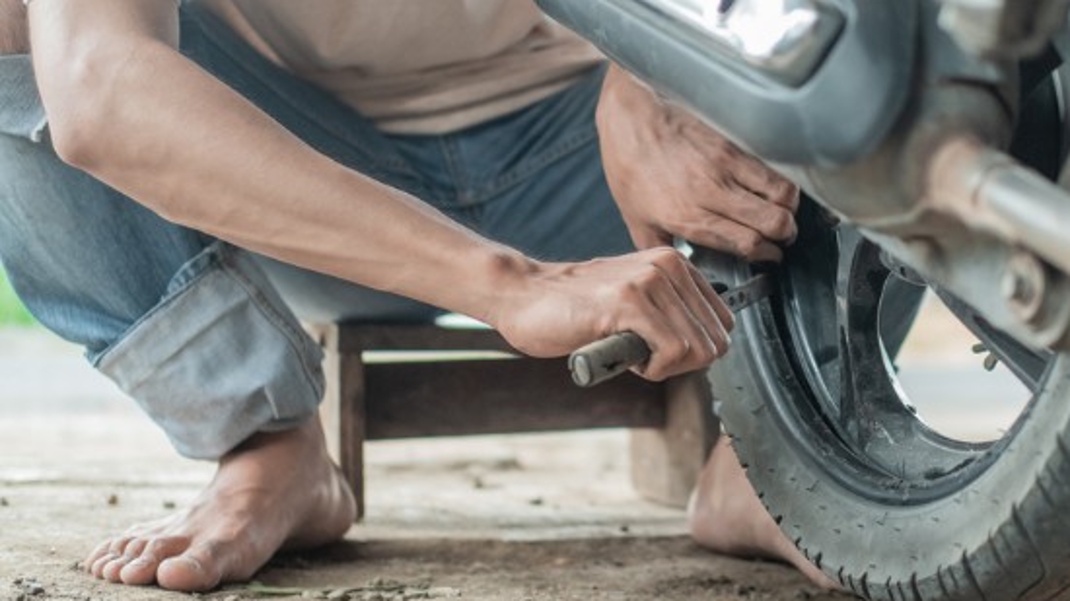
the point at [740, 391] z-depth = 203.8 cm
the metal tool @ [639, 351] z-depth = 183.9 cm
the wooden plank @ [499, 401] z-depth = 257.4 cm
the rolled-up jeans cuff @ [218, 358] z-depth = 221.9 cm
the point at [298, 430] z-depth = 228.5 cm
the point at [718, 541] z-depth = 227.9 cm
